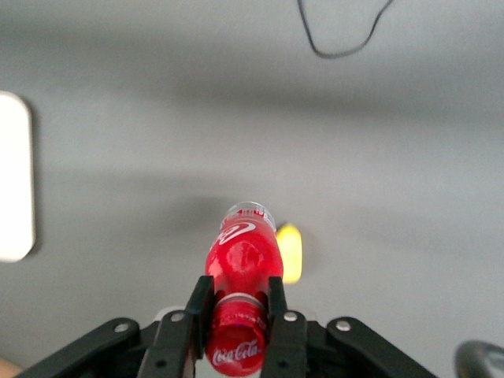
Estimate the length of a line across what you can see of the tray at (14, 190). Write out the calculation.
Real size ≈ 26.7 cm
Edges: (18, 97), (18, 261)
Apparent size = 261 - 97 = 164 px
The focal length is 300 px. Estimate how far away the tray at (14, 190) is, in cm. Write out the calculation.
Depth = focal length · real size / apparent size = 300 · 26.7 / 164 = 48.8 cm
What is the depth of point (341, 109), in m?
0.456
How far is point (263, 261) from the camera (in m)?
0.169
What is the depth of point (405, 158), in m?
0.469
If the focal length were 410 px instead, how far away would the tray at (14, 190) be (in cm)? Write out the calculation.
Depth = focal length · real size / apparent size = 410 · 26.7 / 164 = 66.8 cm
